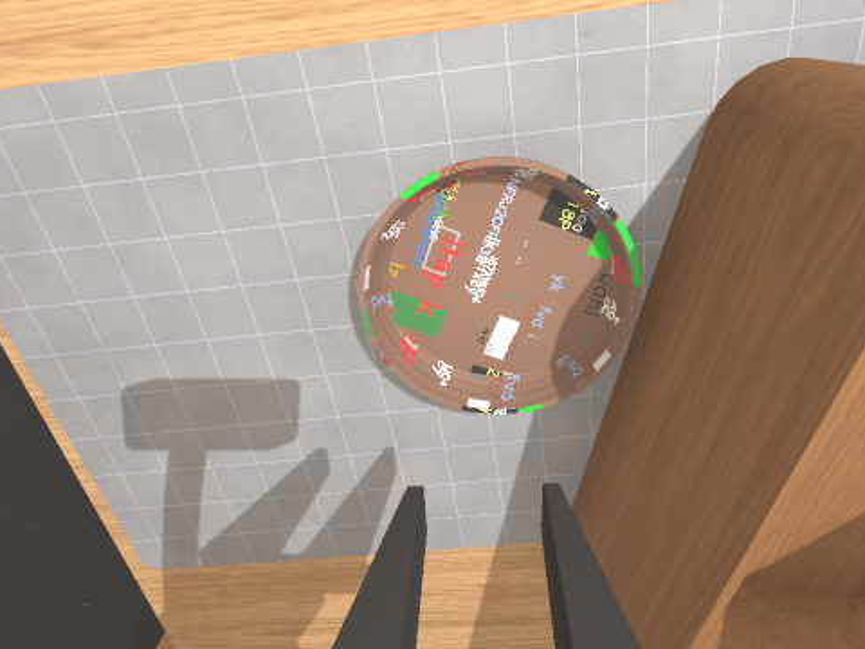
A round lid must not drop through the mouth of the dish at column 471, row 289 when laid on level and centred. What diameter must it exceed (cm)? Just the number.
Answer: 11.4
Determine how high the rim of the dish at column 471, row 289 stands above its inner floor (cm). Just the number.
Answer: 1.7
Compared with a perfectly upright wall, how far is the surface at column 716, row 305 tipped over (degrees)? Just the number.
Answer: 0
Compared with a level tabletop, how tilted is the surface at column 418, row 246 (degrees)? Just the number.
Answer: 0
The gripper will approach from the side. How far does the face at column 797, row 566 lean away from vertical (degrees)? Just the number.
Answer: 90
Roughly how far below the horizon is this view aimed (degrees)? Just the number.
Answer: 61
